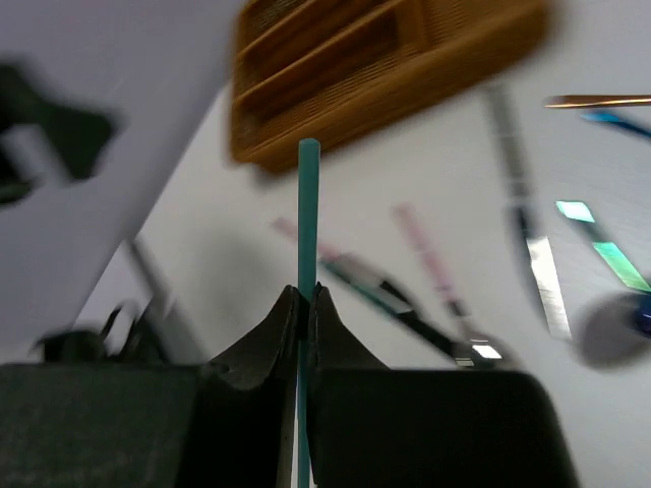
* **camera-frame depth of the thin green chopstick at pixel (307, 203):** 130 mm.
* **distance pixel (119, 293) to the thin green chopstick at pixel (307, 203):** 694 mm.
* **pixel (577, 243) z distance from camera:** 302 mm.
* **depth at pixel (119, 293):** 713 mm.
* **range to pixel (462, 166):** 378 mm.
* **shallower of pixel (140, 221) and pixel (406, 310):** Pixel (406, 310).
